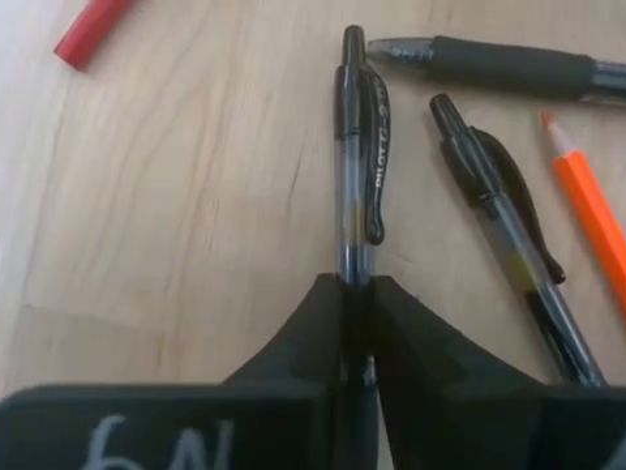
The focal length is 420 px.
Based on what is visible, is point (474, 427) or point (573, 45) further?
point (573, 45)

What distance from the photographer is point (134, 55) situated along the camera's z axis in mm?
92

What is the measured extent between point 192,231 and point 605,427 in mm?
76

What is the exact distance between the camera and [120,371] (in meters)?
0.09

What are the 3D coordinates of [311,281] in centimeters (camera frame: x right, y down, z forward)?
(0.0, 0.9, 8.6)

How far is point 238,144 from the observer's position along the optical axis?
0.287ft

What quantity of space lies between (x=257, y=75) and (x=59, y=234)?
0.182ft

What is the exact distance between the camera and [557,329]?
0.08m

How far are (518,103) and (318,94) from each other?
0.04 m

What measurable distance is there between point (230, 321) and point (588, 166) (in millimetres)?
78

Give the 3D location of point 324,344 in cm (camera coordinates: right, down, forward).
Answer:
(0.2, 1.8, 7.0)

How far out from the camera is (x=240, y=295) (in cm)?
8.8

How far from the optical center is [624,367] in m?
0.08

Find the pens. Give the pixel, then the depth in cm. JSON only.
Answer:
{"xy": [354, 144], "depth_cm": 8.5}

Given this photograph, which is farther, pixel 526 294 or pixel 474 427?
pixel 526 294

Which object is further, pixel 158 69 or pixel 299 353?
pixel 158 69

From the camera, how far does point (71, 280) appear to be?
93mm

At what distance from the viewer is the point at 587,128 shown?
8.3cm
